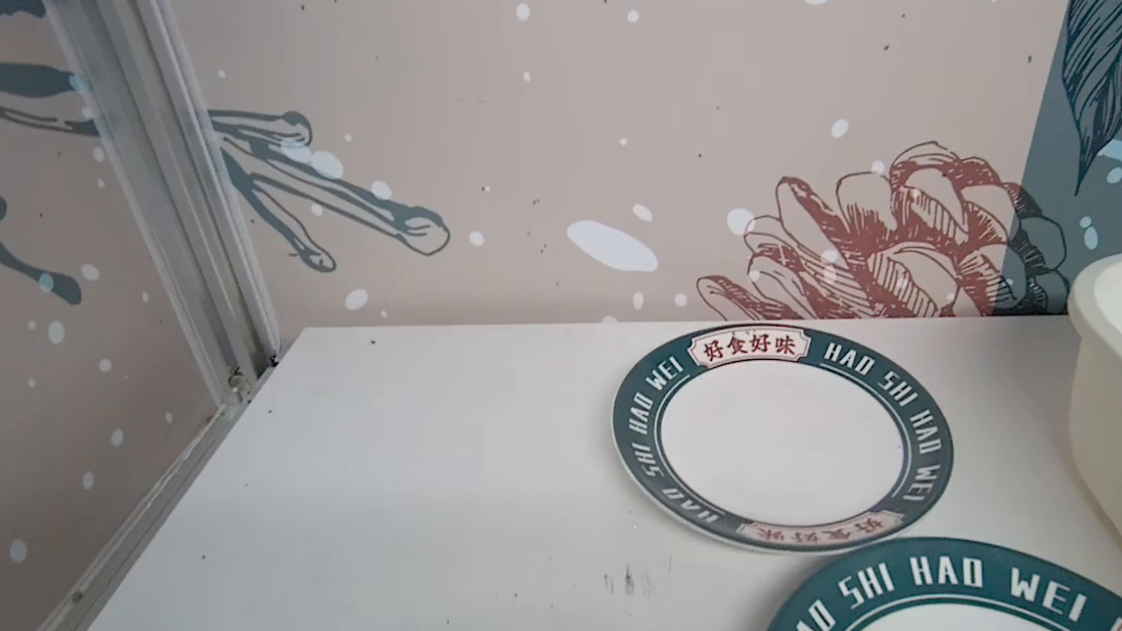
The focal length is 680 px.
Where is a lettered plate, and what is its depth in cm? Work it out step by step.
Pixel: (778, 434)
Edge pixels: (613, 414), (951, 462)
Apparent span = √((951 − 613)² + (462 − 414)²) = 341 px
Real span ≈ 17.6 cm
Distance = focal length × real span / apparent span = 680 × 17.6 / 341 = 35.1 cm
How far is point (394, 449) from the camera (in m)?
0.378
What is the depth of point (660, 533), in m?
0.328
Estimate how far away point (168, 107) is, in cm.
40.8
